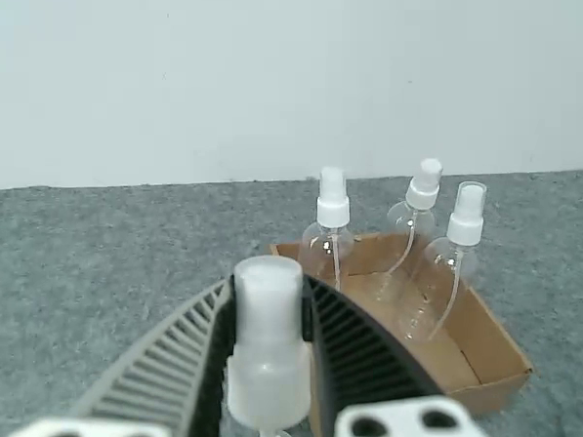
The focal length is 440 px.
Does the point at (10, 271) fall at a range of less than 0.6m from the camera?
yes
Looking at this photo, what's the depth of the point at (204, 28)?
~0.393m
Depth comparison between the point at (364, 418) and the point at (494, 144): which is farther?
the point at (494, 144)
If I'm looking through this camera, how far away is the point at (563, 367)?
~0.334m
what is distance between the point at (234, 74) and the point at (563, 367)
~0.373m
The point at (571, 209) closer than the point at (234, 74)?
no
